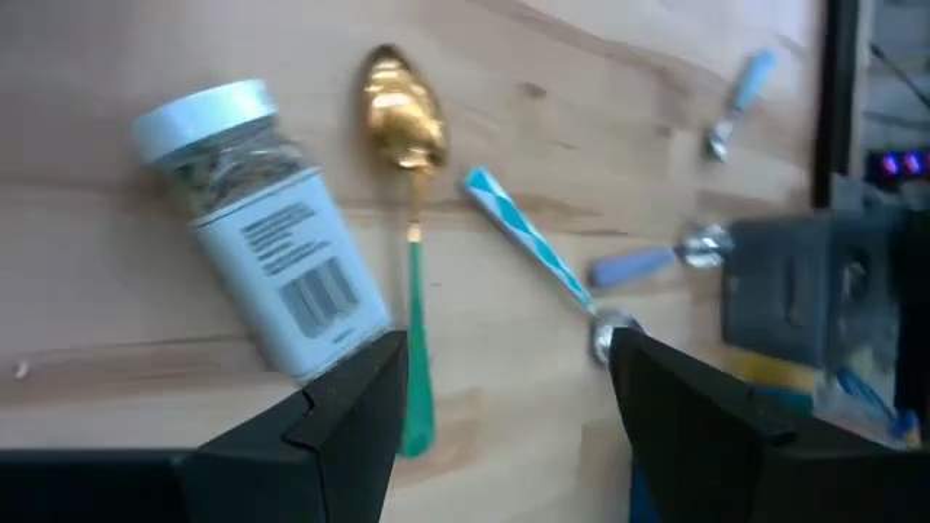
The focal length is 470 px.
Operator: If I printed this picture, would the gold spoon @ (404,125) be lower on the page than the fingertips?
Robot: no
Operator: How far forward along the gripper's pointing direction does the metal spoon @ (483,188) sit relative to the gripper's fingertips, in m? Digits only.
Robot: 0.148
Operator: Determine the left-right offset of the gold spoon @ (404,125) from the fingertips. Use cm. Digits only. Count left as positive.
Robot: 4.0
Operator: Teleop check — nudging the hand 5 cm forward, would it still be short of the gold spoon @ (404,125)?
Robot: yes
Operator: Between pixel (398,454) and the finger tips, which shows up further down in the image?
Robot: pixel (398,454)
